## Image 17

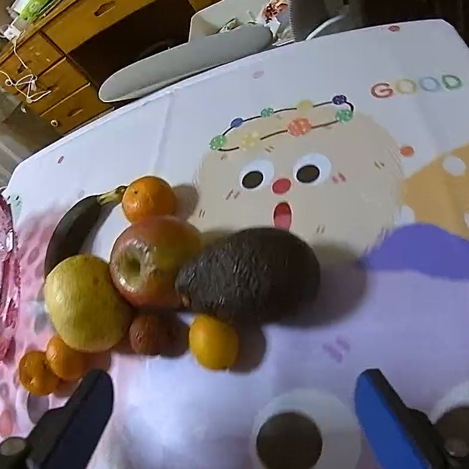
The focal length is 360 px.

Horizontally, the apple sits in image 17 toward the left.
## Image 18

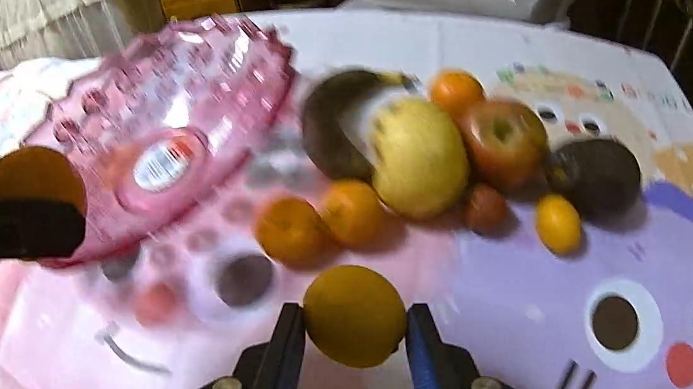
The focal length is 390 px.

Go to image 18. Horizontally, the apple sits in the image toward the right.
